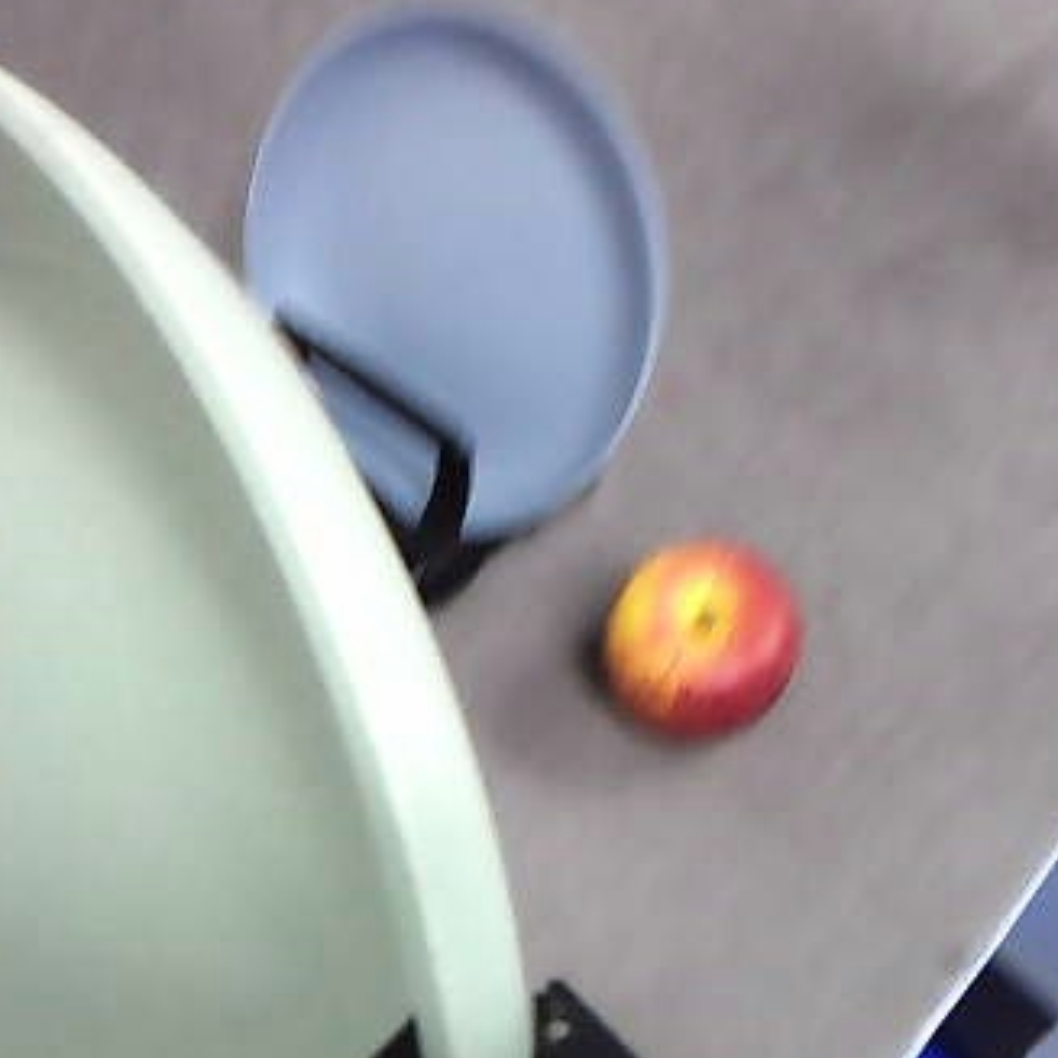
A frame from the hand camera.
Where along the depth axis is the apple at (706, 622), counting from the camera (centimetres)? 52.1 centimetres
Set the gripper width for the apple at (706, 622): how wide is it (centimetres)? 6.8 centimetres
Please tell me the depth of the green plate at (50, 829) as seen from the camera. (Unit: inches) 7.1 inches
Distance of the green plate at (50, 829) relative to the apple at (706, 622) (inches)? 14.4 inches
